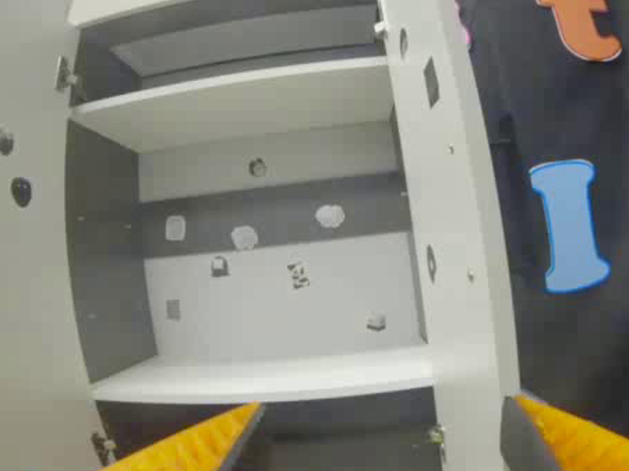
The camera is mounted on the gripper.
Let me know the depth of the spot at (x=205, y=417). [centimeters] ~75.0 centimeters
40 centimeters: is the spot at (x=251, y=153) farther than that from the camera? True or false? true
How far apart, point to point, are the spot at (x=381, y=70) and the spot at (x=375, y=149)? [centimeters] ~24.1 centimeters
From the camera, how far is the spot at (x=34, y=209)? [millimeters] ~487 millimeters
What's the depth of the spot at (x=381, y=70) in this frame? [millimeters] ~585 millimeters
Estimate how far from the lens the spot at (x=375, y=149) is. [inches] ~31.9 inches
